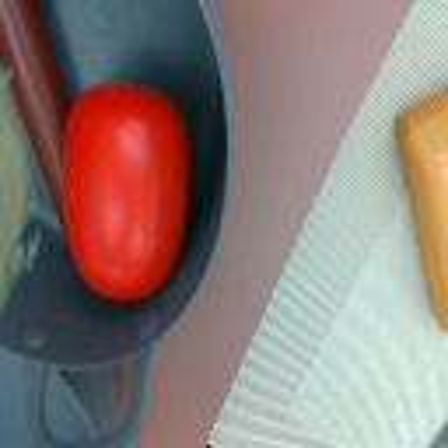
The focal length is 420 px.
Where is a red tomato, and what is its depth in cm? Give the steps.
Pixel: (127, 169)
Opposite edges: (64, 192), (187, 192)
Apparent size = 187 - 64 = 123 px
True size: about 4.5 cm
Depth = focal length * true size / apparent size = 420 * 4.5 / 123 = 15.4 cm
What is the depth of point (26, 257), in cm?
18.2
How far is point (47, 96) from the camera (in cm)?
16.9
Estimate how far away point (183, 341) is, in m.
0.197
